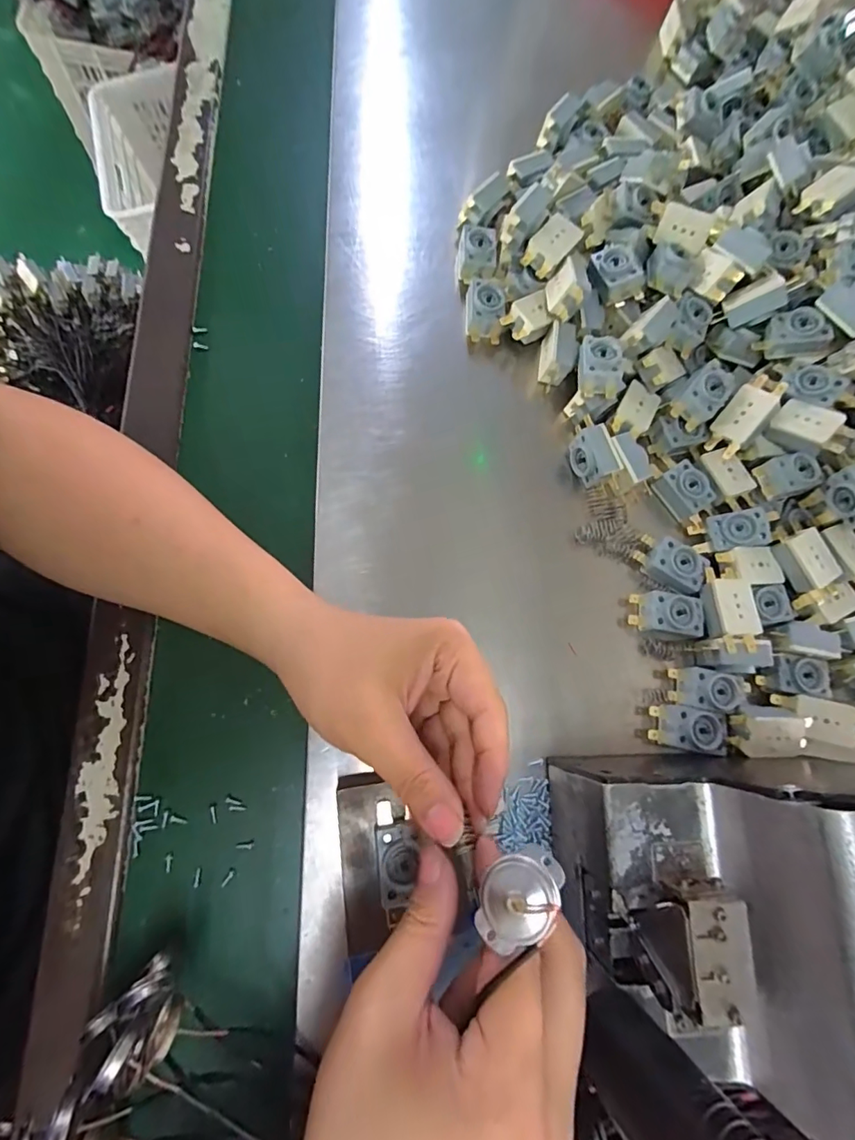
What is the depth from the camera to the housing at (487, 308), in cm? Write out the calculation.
Opposite edges: (485, 279), (485, 342)
Real size across the line of sight ≈ 4.8 cm
Apparent size = 342 − 279 = 63 px
Focal length ≈ 490 px
Depth = focal length × real size ÷ apparent size = 490 × 4.8 ÷ 63 = 37.3 cm
